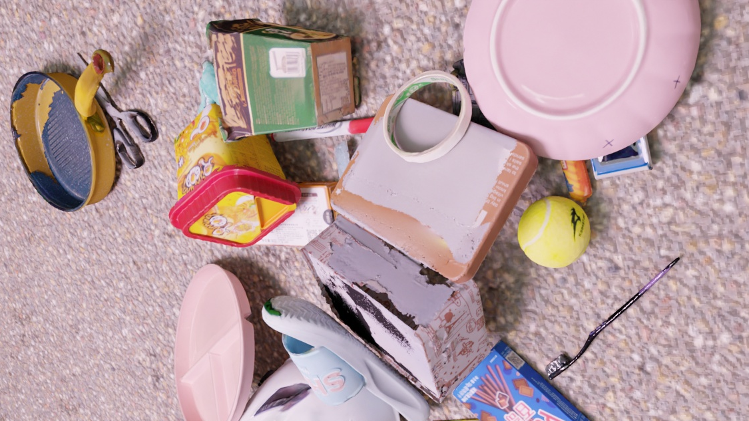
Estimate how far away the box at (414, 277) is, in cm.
58.1
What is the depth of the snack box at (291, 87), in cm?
61.6
